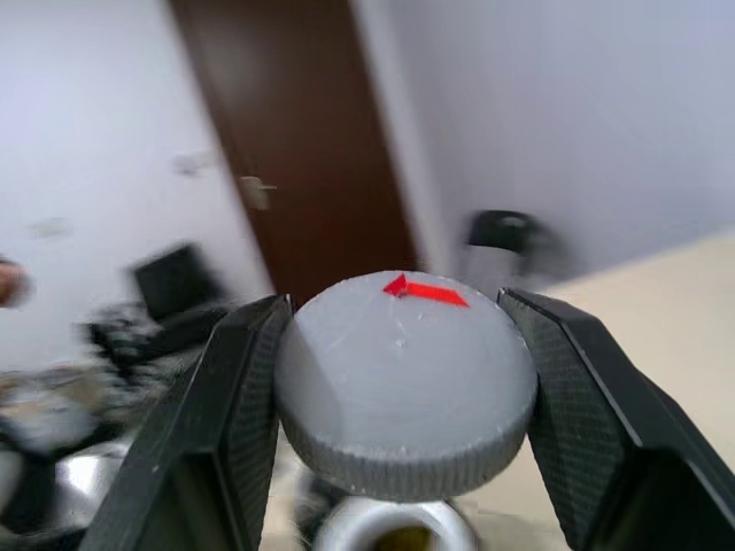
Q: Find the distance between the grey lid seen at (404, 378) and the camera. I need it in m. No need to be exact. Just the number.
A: 0.08
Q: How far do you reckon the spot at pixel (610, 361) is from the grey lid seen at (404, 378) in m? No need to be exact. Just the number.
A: 0.03
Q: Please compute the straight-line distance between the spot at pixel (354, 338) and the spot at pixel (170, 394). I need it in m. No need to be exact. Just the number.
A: 0.03
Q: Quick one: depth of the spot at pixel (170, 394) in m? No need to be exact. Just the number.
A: 0.07
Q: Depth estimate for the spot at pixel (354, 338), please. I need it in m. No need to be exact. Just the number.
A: 0.09
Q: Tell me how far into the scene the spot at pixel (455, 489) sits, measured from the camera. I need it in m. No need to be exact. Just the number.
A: 0.07
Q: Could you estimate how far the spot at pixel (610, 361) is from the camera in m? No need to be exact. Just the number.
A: 0.07
